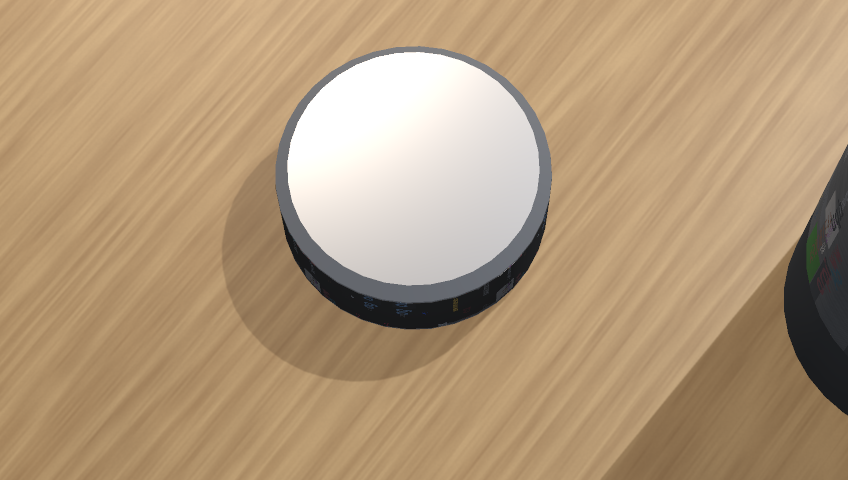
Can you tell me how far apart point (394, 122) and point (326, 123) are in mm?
21

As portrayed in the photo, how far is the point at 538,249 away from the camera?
0.609 meters

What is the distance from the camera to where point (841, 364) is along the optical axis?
56.9 cm

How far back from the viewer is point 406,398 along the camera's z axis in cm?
59.8

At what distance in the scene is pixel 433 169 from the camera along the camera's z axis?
58.7cm

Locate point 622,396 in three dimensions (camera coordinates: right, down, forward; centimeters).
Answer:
(6.2, 4.9, 59.8)

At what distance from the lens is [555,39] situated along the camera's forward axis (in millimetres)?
641

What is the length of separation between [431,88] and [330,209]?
5.0cm

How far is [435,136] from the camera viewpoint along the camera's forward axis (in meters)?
0.591

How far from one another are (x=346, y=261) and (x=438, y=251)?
28mm

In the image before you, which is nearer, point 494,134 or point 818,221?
point 818,221

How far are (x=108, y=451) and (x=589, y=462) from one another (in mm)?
148

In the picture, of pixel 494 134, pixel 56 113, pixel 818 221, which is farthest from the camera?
pixel 56 113

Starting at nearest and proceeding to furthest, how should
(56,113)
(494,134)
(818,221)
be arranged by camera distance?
(818,221) < (494,134) < (56,113)

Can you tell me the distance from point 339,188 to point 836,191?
0.150 meters

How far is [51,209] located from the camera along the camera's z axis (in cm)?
62.1

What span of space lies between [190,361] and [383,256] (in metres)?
0.074

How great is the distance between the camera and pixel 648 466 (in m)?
0.590

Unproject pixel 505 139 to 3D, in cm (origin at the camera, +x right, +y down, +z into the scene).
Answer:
(2.5, -3.1, 59.0)

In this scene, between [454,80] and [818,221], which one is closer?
[818,221]

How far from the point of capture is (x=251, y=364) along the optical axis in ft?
1.976

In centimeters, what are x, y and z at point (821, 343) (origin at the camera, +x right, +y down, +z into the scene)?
(11.9, 3.1, 57.4)
